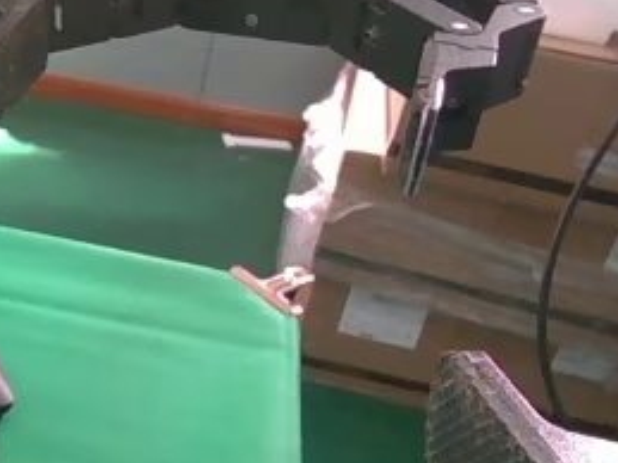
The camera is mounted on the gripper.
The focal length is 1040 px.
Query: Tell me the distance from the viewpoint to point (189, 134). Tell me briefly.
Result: It's 2.98 m away.
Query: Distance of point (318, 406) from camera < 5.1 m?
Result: yes
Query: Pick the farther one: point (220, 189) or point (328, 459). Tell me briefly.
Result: Point (220, 189) is more distant.
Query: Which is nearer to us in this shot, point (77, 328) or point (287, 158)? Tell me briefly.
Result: Point (77, 328), by the look of it.
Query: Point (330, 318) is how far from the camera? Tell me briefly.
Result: Its depth is about 2.02 m.
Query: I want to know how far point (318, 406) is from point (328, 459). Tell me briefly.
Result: Around 0.15 m, point to point.
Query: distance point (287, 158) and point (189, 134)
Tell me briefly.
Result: 0.28 m
